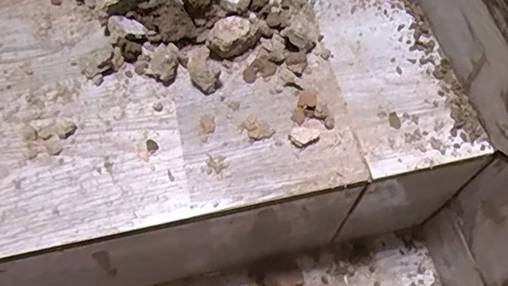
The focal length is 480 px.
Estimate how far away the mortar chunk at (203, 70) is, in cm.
36.3
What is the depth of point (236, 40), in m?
0.363
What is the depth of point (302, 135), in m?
0.340
